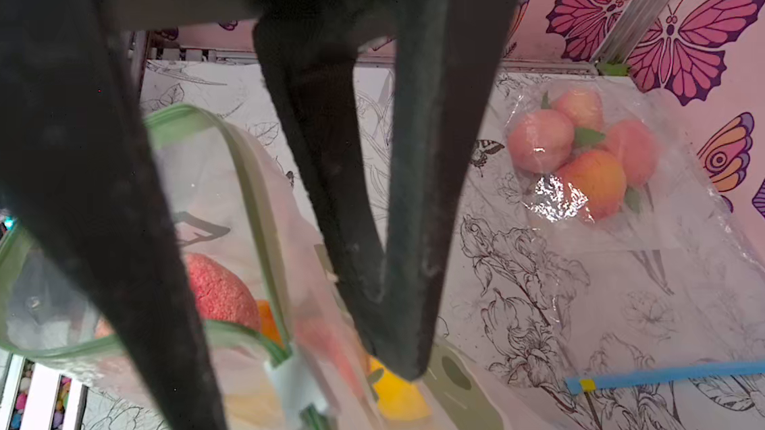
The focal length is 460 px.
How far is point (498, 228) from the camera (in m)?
0.509
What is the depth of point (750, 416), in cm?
42.7
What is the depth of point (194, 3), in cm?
8.9
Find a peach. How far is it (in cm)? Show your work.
Pixel: (542, 136)
Endpoints: (510, 133), (571, 148)
Size in pixels = sqrt((571 - 510)^2 + (148 - 133)^2) = 63 px
Real size: about 6.8 cm
Depth = focal length * real size / size in pixels = 460 * 6.8 / 63 = 49.7 cm
